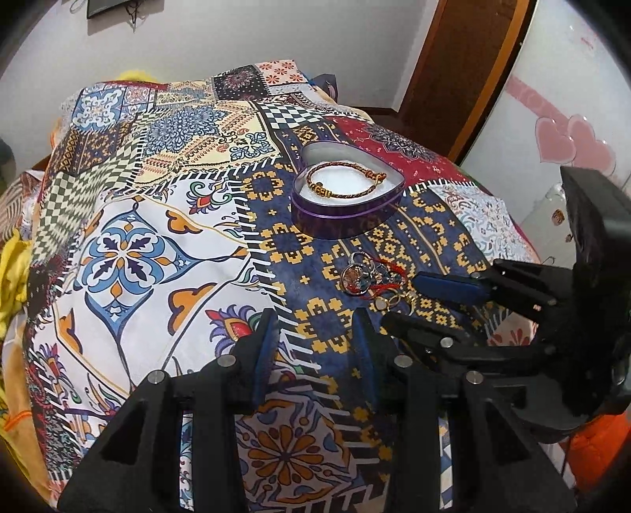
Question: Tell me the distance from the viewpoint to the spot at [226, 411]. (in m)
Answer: about 0.056 m

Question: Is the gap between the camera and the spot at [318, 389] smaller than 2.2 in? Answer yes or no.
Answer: no

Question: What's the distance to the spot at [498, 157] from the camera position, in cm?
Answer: about 82.2 cm

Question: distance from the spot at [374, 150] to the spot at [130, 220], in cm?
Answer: about 27.7 cm

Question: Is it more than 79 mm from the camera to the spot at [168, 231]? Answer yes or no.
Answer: yes

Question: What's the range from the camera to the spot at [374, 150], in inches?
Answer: about 11.1 in

